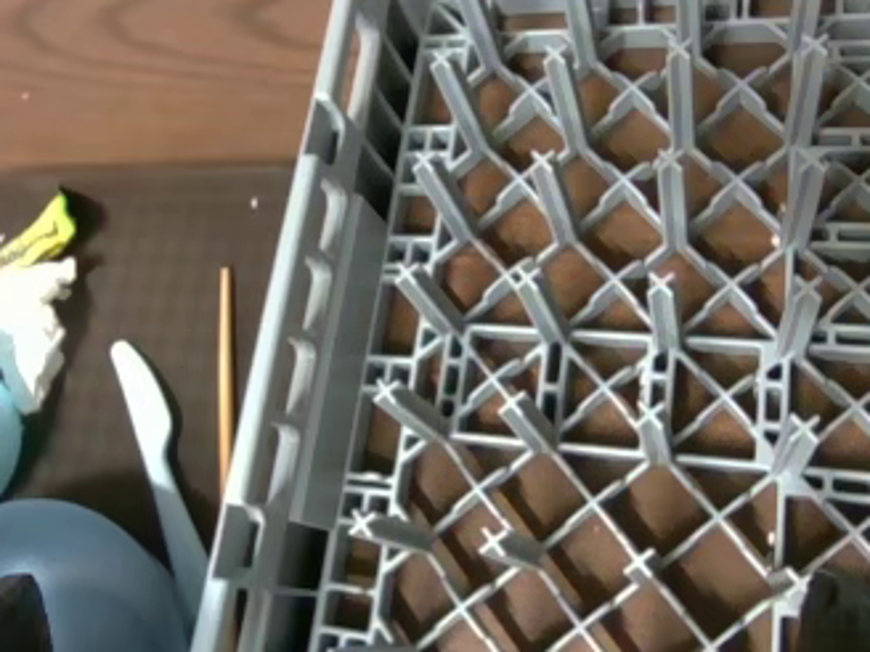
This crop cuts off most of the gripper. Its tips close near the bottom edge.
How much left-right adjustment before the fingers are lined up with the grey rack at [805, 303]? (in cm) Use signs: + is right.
13.9
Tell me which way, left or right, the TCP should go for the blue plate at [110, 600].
left
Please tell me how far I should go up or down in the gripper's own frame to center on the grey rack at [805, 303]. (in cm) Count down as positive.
5.4
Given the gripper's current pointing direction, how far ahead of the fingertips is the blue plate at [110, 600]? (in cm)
27.7
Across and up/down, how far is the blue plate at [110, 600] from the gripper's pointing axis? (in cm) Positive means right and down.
-16.9, 24.4
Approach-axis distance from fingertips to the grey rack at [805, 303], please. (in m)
0.226
